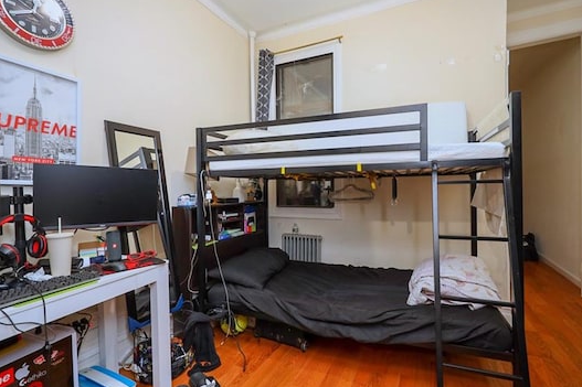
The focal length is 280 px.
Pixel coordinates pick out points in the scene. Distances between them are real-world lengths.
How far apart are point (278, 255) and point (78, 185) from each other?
1666 mm

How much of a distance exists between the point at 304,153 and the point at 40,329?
1.66m

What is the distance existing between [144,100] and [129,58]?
0.96ft

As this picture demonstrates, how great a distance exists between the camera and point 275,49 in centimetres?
337

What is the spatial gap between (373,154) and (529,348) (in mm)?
1786

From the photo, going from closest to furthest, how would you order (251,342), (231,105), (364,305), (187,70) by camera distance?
(364,305) < (251,342) < (187,70) < (231,105)

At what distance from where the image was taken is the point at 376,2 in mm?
2810

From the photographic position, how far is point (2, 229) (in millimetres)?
1451

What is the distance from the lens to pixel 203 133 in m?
2.20

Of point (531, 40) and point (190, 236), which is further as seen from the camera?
point (531, 40)

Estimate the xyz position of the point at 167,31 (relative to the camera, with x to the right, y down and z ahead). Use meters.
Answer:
(-1.02, -1.34, 2.36)

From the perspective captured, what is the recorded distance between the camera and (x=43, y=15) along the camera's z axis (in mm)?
1604

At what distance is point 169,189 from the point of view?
7.90 feet

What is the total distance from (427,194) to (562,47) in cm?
269

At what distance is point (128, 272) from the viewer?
141 centimetres

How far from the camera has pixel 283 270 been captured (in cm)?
256

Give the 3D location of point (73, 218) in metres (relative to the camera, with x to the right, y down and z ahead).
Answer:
(-1.09, 0.13, 1.44)

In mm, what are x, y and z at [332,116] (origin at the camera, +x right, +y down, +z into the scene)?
(276, -500, 1815)

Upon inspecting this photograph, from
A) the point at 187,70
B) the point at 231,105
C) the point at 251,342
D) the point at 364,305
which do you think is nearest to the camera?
the point at 364,305

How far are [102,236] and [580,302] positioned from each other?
13.7 feet

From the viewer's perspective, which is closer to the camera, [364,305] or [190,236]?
[364,305]

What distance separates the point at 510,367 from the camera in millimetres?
1790

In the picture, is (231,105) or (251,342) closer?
(251,342)
